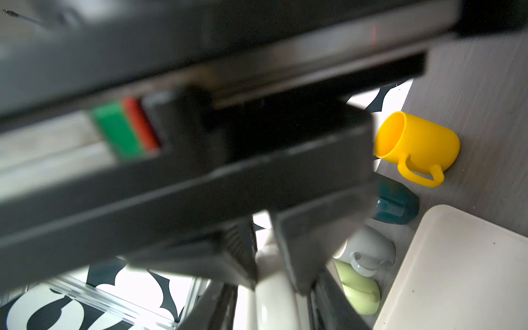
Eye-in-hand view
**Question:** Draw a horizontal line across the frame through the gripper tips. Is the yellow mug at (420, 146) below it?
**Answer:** no

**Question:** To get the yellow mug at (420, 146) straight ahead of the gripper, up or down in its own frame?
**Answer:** down

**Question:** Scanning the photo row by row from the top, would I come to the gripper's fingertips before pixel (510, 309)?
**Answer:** yes

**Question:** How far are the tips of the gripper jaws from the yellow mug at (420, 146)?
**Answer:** 30.8 cm

